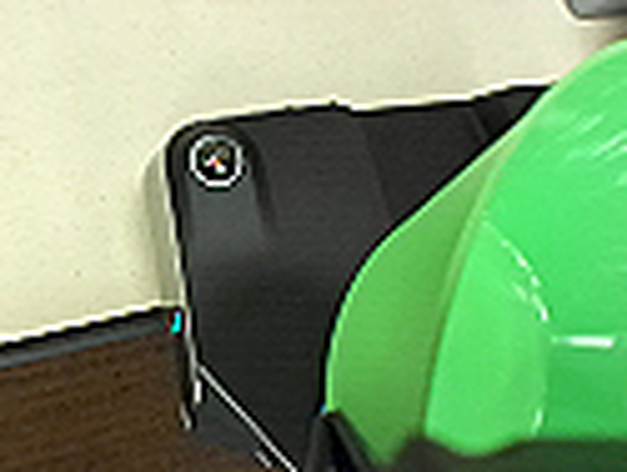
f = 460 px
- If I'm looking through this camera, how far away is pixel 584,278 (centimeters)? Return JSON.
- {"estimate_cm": 18.4}
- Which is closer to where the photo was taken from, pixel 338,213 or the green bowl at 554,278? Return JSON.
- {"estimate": "green bowl at 554,278"}
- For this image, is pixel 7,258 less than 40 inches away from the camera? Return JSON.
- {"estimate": true}
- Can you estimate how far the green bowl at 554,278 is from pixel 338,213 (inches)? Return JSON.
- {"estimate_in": 12.4}
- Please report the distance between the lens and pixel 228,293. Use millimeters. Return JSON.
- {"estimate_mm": 438}
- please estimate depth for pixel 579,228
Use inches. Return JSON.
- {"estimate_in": 7.5}
